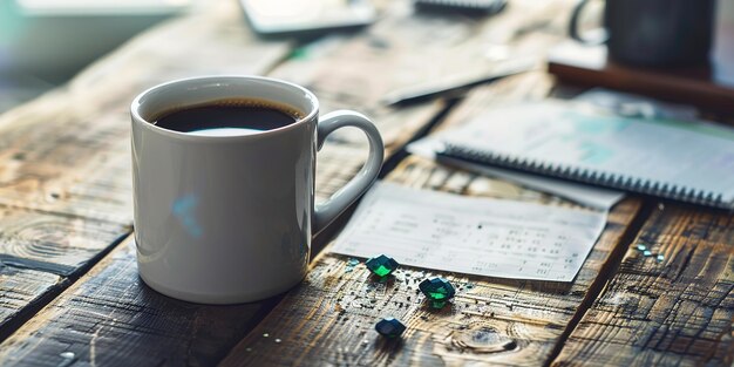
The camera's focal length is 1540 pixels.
How long is the white mug rim please? Use centimetres. Use a full sentence.

Along its longest axis, the white mug rim measures 8.3 cm.

How far is the notebook spiral binding near 591,176 located from the black coffee near 229,117? Use centimetres. Use a full sentence.

The notebook spiral binding near 591,176 and the black coffee near 229,117 sit about 21.6 cm from each other.

How wide does the hand have to open to take the white ceramic mug near 232,191? Use centimetres. Use a full sentence.

The white ceramic mug near 232,191 has a width of 11.5 cm.

Measure the paper with grid lines near 470,235 to the white mug rim near 224,138, straight line. Use centimetres. Use a full sentence.

The Euclidean distance from the paper with grid lines near 470,235 to the white mug rim near 224,138 measures 16.5 cm.

what is distance of the white ceramic mug near 232,191 to the camera
Use centimetres. Use a full sentence.

The z-distance from the camera to the white ceramic mug near 232,191 is 66.0 cm.

Tell me how far into the scene the white mug rim sits, measured from the camera. Use centimetres. Use a full sentence.

The white mug rim is at a depth of 64.9 cm.

Could you check which is nearer to the camera, the notebook spiral binding near 591,176 or the black coffee? Use a full sentence.

Of the two, the notebook spiral binding near 591,176 and the black coffee, the one nearest the camera is the black coffee.

